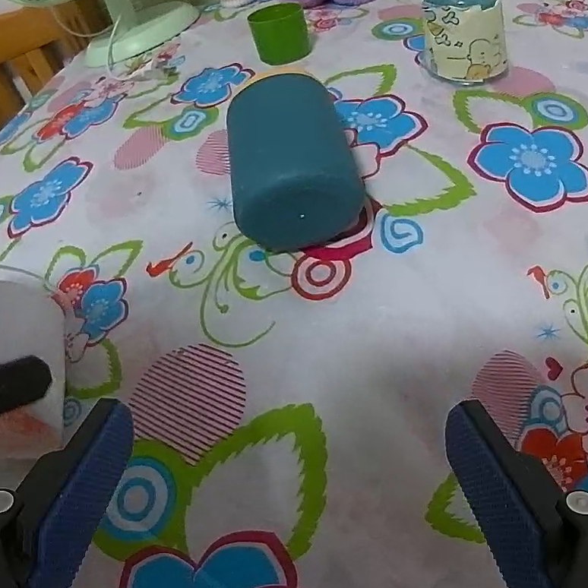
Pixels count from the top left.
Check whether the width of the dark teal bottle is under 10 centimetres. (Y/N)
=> Y
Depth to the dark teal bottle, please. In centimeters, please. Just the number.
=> 21.0
